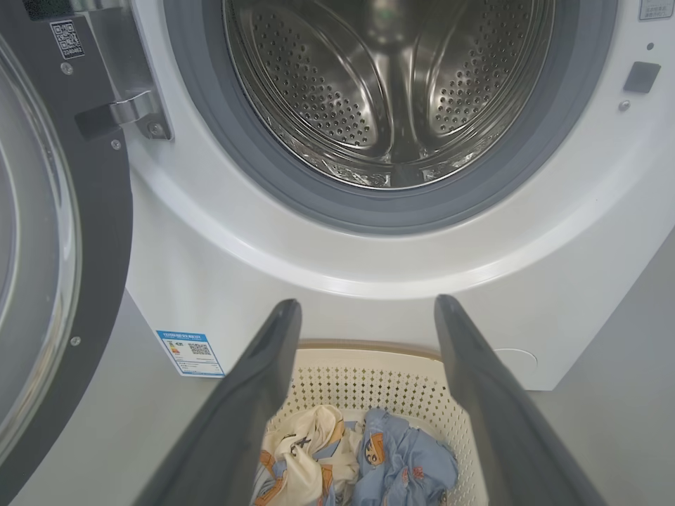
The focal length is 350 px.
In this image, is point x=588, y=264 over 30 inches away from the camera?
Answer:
No.
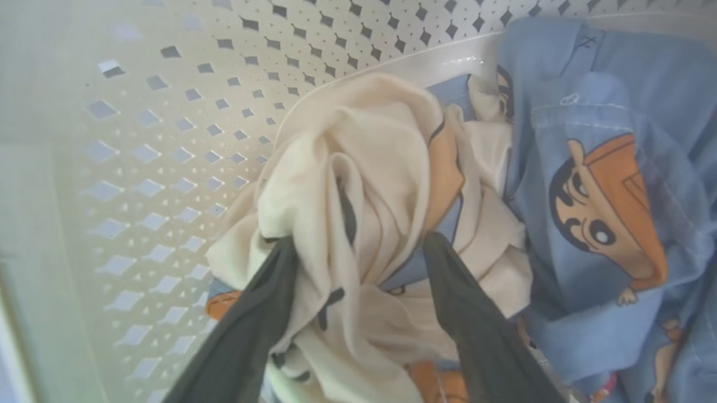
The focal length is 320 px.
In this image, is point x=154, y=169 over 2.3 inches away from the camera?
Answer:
Yes.
